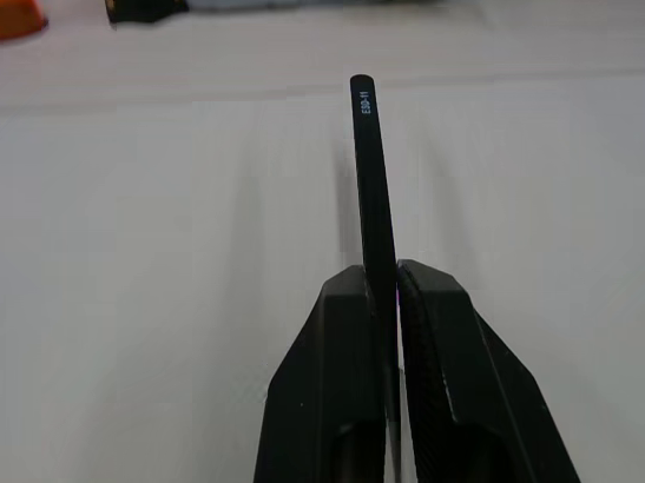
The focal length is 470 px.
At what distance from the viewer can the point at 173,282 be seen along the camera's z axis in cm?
13.8

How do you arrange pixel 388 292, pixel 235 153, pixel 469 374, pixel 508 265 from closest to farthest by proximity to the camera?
pixel 469 374 < pixel 388 292 < pixel 508 265 < pixel 235 153

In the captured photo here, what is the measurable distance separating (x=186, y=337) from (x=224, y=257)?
28mm

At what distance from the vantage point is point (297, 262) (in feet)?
0.459

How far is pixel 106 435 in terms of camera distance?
10.9 centimetres

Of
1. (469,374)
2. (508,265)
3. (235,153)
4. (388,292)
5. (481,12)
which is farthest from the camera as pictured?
(481,12)

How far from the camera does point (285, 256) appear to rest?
0.142 m

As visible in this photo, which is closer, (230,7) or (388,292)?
(388,292)

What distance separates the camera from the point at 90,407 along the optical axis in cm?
11.4

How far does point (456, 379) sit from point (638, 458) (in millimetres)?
68

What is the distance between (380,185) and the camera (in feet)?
0.362

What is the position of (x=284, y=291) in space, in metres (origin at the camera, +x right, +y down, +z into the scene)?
(-0.011, 0.014, 0.133)

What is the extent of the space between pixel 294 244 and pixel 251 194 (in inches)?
1.10

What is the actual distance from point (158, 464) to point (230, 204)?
83 millimetres

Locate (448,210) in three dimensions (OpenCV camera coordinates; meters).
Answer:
(0.041, -0.010, 0.150)

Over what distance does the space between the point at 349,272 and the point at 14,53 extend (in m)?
0.254

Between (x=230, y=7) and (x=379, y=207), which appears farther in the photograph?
(x=230, y=7)

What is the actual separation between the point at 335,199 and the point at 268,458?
107mm

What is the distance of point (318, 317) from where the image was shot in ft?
0.238

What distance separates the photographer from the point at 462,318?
7.0 cm

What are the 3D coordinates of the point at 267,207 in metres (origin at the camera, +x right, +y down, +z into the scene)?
(-0.018, -0.011, 0.156)

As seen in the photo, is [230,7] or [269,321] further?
[230,7]

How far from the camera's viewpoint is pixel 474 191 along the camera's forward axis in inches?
6.10
